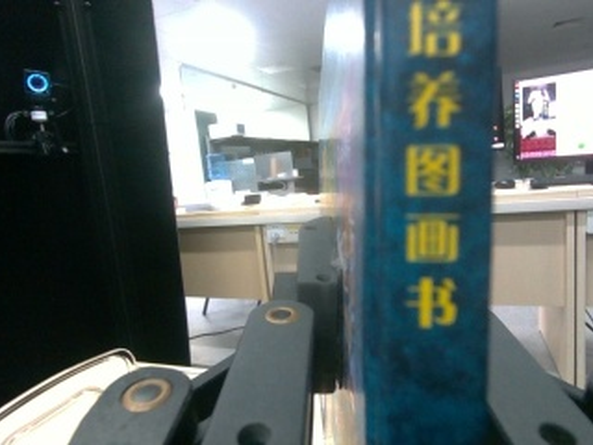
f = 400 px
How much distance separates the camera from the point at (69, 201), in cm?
About 150.7 cm from the camera.
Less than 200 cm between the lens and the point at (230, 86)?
No.
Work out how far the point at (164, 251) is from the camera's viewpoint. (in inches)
Maybe 66.1 in.
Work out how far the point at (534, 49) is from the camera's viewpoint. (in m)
About 3.948 m.
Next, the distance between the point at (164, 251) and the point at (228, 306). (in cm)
It comes to 119.8 cm.
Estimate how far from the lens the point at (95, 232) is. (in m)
It's about 1.541 m away.
